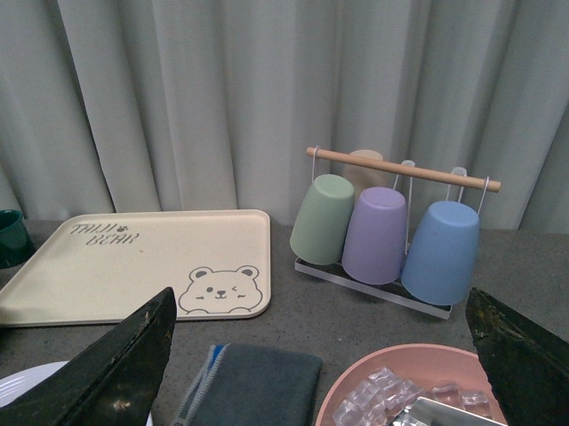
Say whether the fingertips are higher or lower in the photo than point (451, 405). Higher.
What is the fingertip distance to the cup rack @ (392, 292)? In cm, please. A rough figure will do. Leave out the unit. 41
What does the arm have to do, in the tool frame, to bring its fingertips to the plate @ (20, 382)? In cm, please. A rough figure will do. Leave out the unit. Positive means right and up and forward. [-27, -25, 14]
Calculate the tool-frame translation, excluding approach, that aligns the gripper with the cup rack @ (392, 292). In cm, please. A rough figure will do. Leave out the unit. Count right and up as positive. [14, -26]
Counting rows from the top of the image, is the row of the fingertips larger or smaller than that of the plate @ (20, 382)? Smaller.
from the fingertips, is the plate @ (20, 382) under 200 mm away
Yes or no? No.
